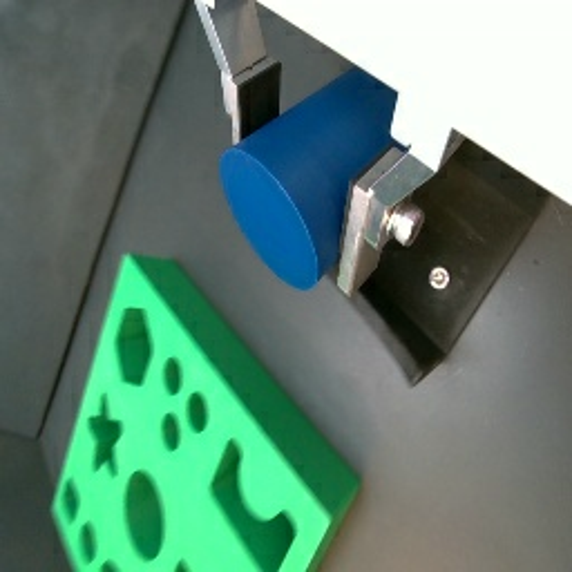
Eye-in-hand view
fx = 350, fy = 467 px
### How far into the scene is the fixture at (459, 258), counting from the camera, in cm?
19.8 centimeters, roughly.

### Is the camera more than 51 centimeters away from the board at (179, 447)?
nope

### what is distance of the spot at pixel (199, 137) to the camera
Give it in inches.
12.8 inches.

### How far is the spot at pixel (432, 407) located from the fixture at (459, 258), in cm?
Somewhere around 6.9 centimeters.

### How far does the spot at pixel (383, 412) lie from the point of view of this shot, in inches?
8.9 inches from the camera.

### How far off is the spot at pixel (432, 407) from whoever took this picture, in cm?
Maybe 21.0 centimeters.

